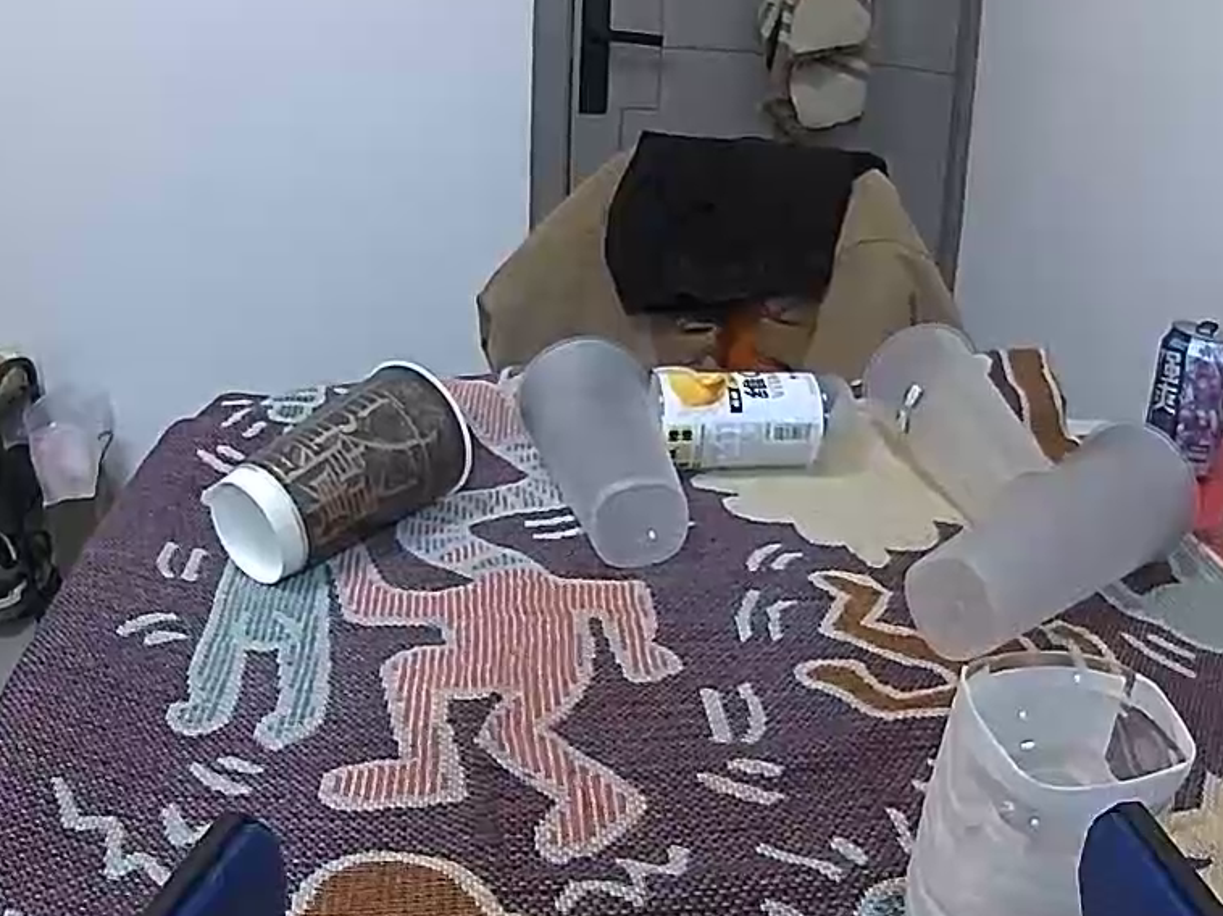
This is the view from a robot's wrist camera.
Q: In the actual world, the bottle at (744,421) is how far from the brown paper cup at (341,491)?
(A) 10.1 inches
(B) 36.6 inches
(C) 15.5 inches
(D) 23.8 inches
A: A
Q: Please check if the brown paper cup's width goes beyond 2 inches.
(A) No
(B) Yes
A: B
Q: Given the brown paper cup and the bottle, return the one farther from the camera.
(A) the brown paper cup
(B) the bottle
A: B
